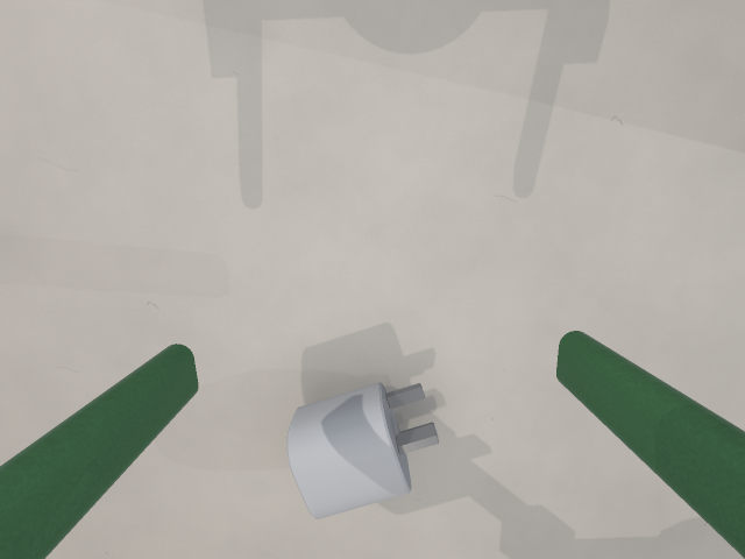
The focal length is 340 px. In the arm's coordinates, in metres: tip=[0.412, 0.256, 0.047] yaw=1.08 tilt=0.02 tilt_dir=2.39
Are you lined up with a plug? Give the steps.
Plug: at (354, 448)
Where the gripper would land: (373, 306)
Gap right in the image ≈ -0.010 m
Gap up in the image ≈ -0.047 m
Image right, in the arm's axes = (cos(yaw), sin(yaw)) = (cos(1.08), sin(1.08)) = (0.471, 0.882)
Image up, in the arm's axes = (-sin(yaw), cos(yaw)) = (-0.882, 0.471)
Move = gap right × image right + gap up × image up = -0.010 × (0.471, 0.882) + (-0.047) × (-0.882, 0.471) = (0.037, -0.031) m
New position = tip + move = (0.412, 0.256) + (0.037, -0.031) = (0.449, 0.225) m
Distance to move = √(0.037² + (-0.031)²) = 0.048 m
Lined up (within 0.02 m)? 0.048 ≥ 0.02, so no
